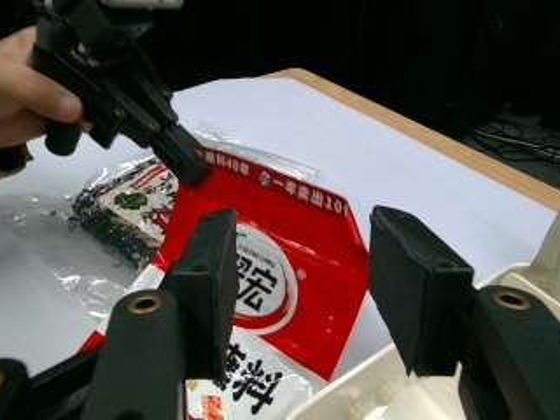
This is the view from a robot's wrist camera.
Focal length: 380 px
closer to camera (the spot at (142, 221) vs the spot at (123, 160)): the spot at (142, 221)
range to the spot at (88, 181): 41.4cm
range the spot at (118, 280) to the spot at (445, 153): 42.0cm
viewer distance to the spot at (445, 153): 50.1cm
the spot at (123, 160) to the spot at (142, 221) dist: 14.1cm
